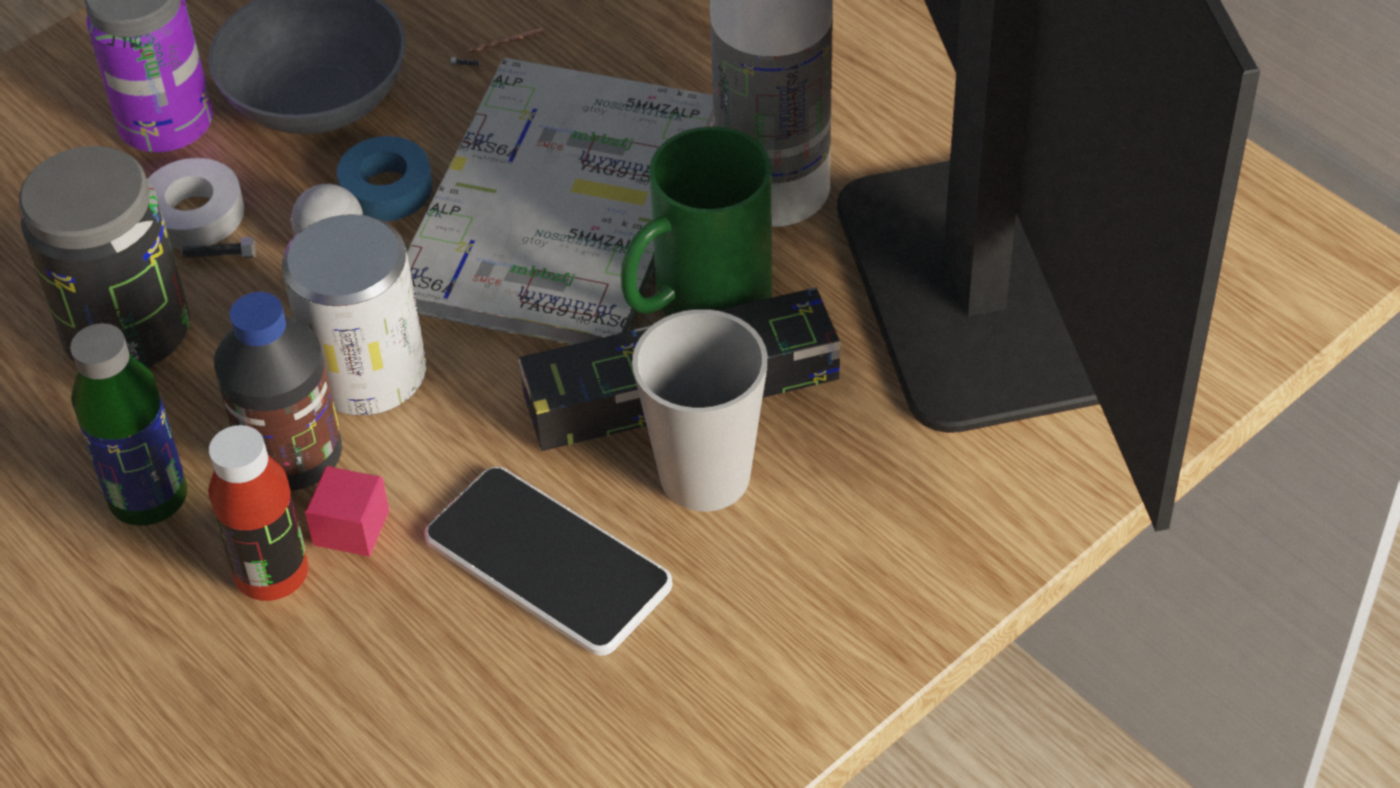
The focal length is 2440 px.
> I'd like the distance from the camera to the mug at (705,240). [cm] Tell me briefly.
148cm, roughly.
> Please tell me the depth of the spot at pixel (392,151) as seen from the camera. [cm] Tell me briefly.
About 163cm.
> Which is farther out, the bottle at (255,516) or the bowl at (307,61)? Answer in a sentence.
The bowl is further.
